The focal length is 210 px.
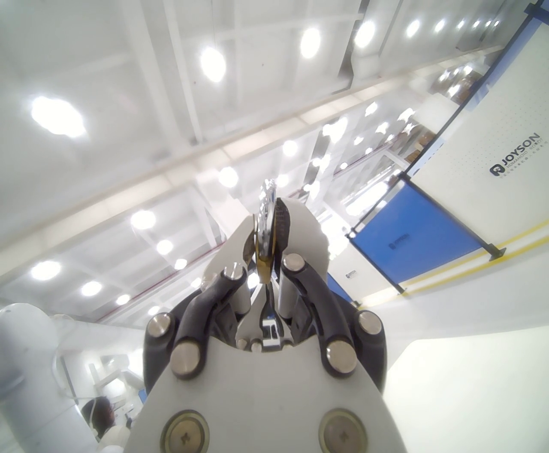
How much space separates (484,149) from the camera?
1478 millimetres

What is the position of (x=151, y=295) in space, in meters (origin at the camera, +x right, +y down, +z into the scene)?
(-3.081, 2.064, 5.211)

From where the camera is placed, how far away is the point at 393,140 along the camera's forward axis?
21.402 ft

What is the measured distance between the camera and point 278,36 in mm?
3053

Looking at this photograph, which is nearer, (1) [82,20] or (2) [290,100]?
(1) [82,20]

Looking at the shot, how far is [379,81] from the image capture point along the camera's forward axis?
4.679 m

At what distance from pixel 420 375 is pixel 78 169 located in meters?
3.904

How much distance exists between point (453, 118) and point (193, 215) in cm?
427.8

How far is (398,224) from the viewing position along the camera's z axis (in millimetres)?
2442

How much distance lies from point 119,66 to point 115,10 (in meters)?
0.542

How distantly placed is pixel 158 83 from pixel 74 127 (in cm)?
116.5

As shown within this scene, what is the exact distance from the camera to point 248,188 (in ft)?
15.892

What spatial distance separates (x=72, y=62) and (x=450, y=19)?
7.714 m

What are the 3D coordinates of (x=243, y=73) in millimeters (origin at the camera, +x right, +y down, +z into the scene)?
(-434, -2219, 3183)

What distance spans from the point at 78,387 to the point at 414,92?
10.059m

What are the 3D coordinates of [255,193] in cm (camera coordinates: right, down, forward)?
(-39.6, -54.7, 519.2)

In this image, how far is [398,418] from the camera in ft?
1.252

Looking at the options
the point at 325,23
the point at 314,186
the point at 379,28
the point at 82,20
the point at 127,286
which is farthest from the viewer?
the point at 314,186

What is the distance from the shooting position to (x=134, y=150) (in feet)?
9.897

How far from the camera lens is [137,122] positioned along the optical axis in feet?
9.130

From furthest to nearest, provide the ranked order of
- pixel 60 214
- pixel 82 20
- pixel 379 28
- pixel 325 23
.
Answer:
pixel 379 28 > pixel 325 23 > pixel 60 214 > pixel 82 20

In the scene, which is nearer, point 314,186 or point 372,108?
point 372,108

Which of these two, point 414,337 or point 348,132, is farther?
point 348,132
